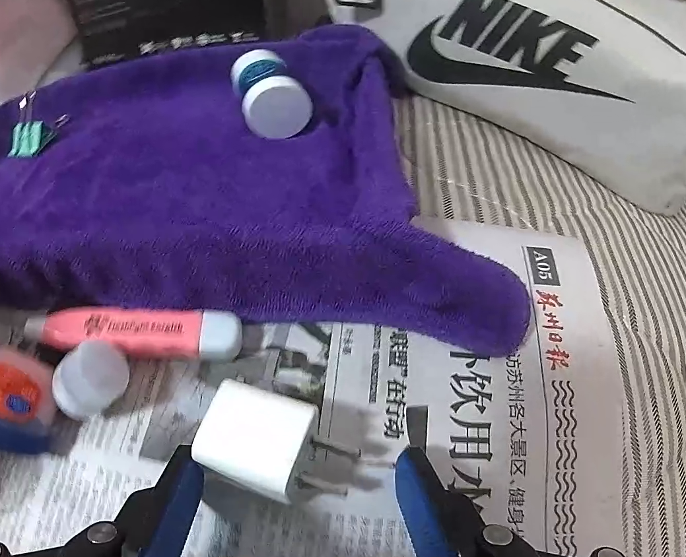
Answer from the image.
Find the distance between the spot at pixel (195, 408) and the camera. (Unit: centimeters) Roughly 12.8 centimeters.
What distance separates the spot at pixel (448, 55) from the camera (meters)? Roughly 0.233 meters from the viewpoint.
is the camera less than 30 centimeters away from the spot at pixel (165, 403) yes
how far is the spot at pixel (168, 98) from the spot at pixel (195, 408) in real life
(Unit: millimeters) ~244 millimeters
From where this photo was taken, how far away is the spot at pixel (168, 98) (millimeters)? It's 267 millimeters away.
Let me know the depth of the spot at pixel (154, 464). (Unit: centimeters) Roughly 11.4 centimeters.
